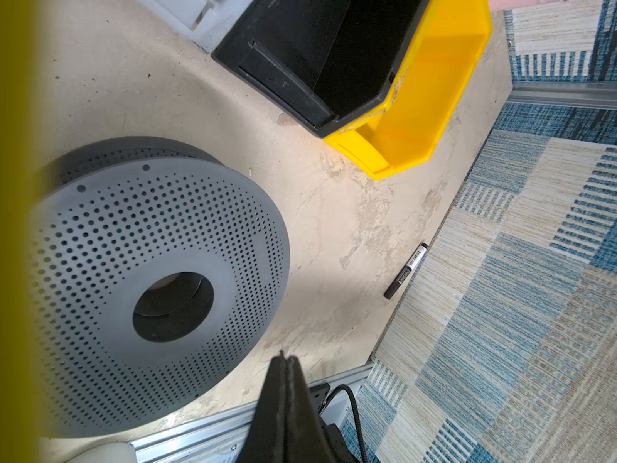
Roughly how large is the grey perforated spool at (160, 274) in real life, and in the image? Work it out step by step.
Physical span ≈ 20.7 cm
Edge pixels: (144, 137), (176, 409)
Span in pixels = √((176 − 144)² + (409 − 137)²) = 274 px
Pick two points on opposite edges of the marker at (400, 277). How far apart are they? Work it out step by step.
Physical span ≈ 14.9 cm
Edge pixels: (386, 298), (426, 244)
Span in pixels = √((426 − 386)² + (298 − 244)²) = 67 px
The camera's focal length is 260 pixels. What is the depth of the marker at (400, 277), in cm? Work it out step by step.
Distance from the camera = focal length × physical span ÷ span in pixels = 260 × 14.9 ÷ 67 = 57.8 cm
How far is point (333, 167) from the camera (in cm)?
32.4
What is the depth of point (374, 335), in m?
0.634
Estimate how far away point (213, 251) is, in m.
0.182
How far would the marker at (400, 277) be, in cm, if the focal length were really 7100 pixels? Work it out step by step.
Distance from the camera = focal length × physical span ÷ span in pixels = 7100 × 14.9 ÷ 67 = 1579.0 cm
